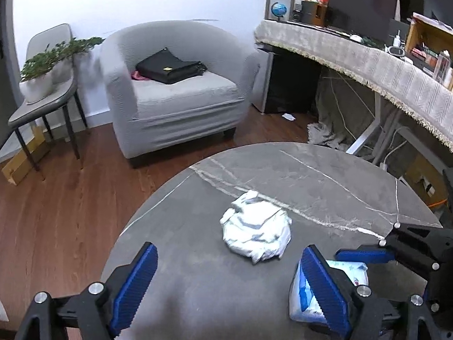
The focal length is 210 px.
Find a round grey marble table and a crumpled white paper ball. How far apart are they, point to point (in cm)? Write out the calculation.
Round grey marble table: at (327, 181), depth ≈ 26.6 cm
Crumpled white paper ball: at (256, 229), depth ≈ 17.3 cm
Gap across the image ≈ 11.9 cm
Depth gap = 26.6 - 17.3 = 9.3 cm
Distance = √(gap across the image² + depth gap²) = √(11.9² + 9.3²) = 15.1 cm
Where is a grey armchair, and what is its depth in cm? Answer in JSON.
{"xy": [175, 91], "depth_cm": 82.6}
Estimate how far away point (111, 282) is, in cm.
7.8
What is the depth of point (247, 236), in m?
0.171
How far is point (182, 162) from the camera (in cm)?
105.8
